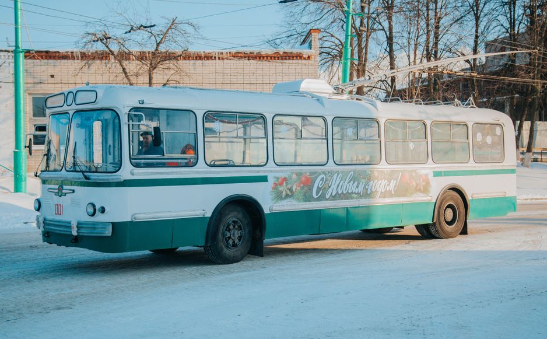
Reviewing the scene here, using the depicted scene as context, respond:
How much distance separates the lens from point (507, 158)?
1516 cm

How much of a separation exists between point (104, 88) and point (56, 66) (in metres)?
19.7

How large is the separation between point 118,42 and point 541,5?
29.2 meters

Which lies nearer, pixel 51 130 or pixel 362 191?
pixel 51 130

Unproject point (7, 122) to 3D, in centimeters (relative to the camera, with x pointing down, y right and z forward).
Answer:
(-202, -1135, 2675)

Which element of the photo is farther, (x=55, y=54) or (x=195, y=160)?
(x=55, y=54)

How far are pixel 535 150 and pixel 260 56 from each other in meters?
29.6

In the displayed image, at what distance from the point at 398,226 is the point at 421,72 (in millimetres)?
16921

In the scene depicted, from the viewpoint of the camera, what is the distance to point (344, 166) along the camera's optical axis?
473 inches

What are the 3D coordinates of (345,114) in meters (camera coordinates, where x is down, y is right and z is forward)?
(-1.06, 1.40, 12.18)

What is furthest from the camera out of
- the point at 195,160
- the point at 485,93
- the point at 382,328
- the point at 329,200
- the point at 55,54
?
the point at 485,93

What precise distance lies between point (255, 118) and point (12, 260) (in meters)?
4.66

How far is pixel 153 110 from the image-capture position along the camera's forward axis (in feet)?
30.9

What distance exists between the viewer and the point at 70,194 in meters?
9.33

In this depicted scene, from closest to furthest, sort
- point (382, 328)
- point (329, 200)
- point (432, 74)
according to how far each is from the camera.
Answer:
1. point (382, 328)
2. point (329, 200)
3. point (432, 74)

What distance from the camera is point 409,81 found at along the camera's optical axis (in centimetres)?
3422

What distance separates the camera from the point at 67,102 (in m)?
9.74

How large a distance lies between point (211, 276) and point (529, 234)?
7.90 metres

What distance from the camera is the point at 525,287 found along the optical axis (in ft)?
26.8

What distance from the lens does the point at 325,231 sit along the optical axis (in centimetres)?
1163

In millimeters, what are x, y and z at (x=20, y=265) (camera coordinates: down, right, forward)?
(1514, -4003, 9923)

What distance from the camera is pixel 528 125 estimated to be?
166ft

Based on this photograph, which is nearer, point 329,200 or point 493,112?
point 329,200
